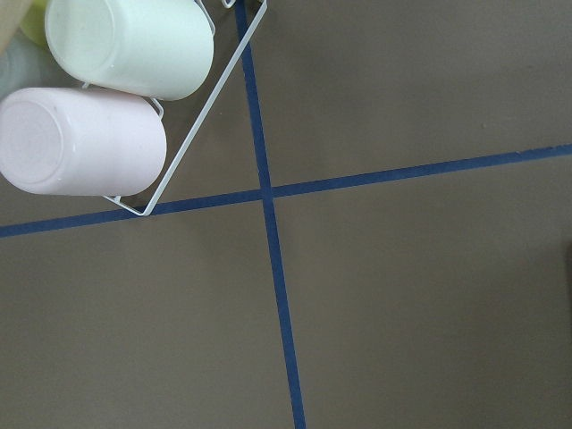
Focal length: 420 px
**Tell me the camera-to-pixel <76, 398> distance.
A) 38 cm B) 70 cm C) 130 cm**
A

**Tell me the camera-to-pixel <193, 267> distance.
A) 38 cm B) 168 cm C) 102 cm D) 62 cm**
A

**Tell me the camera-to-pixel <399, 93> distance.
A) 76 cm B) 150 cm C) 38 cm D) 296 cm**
C

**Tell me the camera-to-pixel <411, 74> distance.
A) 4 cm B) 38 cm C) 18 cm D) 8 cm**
B

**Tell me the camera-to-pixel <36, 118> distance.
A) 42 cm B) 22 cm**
B

